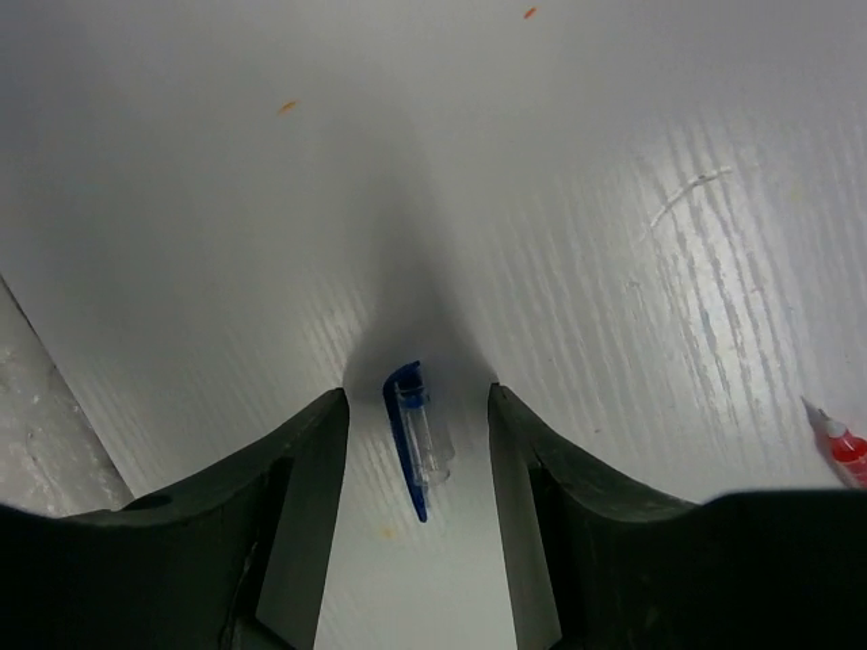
Which direction and how far sideways to align the fingertips with the blue pen cap near (415, 438)?
0.001 m left.
